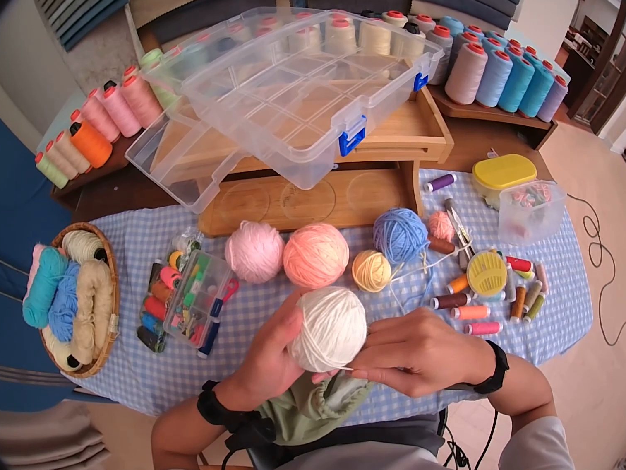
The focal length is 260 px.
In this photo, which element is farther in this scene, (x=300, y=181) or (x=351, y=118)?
(x=300, y=181)

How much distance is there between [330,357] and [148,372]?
0.324m

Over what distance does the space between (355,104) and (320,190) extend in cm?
22.1

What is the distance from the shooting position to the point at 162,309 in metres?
0.308

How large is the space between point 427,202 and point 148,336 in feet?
1.548

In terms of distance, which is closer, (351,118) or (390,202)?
(351,118)

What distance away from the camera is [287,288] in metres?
0.333

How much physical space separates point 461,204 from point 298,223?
0.265 m

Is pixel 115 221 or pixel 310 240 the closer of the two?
pixel 310 240

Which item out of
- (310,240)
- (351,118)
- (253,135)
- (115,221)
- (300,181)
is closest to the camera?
(351,118)

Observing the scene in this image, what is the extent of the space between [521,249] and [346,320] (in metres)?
0.352

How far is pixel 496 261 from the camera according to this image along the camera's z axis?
0.287 m

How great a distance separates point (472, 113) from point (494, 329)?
34.5 cm

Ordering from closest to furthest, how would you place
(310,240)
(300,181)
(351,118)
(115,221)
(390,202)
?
(351,118), (300,181), (310,240), (390,202), (115,221)

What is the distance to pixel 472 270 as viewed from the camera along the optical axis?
29.8 centimetres

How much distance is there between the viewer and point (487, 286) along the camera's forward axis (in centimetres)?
28.4

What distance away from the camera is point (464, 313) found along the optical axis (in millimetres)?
286

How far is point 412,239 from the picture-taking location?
0.939ft

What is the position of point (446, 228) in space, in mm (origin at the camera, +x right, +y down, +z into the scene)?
(187, -10, 321)

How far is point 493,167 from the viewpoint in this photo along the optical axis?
340 mm

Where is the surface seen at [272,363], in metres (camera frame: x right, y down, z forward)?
(-0.034, 0.107, 0.192)

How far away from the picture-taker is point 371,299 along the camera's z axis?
324 millimetres

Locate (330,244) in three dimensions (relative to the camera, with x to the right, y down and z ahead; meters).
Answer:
(0.019, 0.011, 0.287)
